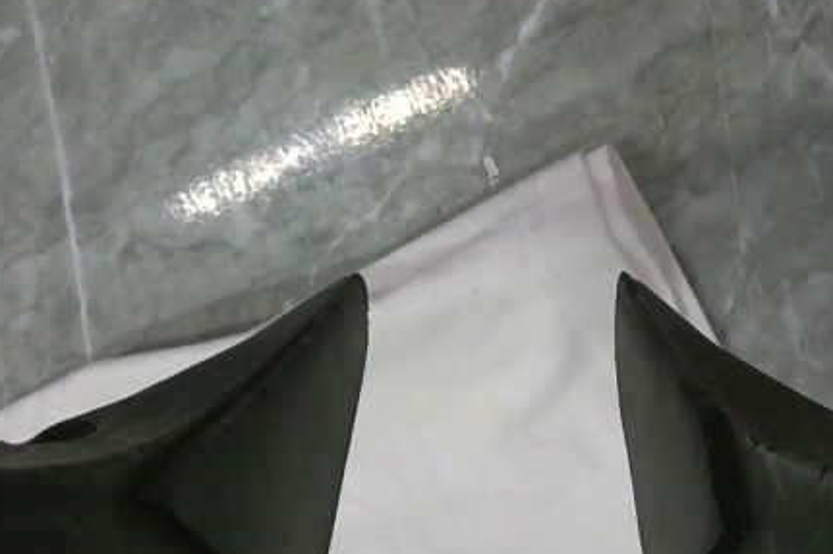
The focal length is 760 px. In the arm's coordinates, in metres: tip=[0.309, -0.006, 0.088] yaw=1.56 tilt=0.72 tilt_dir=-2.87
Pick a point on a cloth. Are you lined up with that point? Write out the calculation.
Cloth: pixel (488, 545)
Spot straight below the gripper: (562, 217)
Gap right in the picture ≈ -0.024 m
Gap up in the picture ≈ -0.114 m
Picture right, in the arm's axes = (cos(yaw), sin(yaw)) = (cos(1.56), sin(1.56)) = (0.011, 1.000)
Picture up, in the arm's axes = (-sin(yaw), cos(yaw)) = (-1.000, 0.011)
Move = gap right × picture right + gap up × picture up = -0.024 × (0.011, 1.000) + (-0.114) × (-1.000, 0.011) = (0.114, -0.025) m
Target = tip + move = (0.309, -0.006) + (0.114, -0.025) = (0.423, -0.031) m
Length of the move = √(0.114² + (-0.025)²) = 0.117 m
Lined up (within 0.02 m)? 0.117 ≥ 0.02, so no
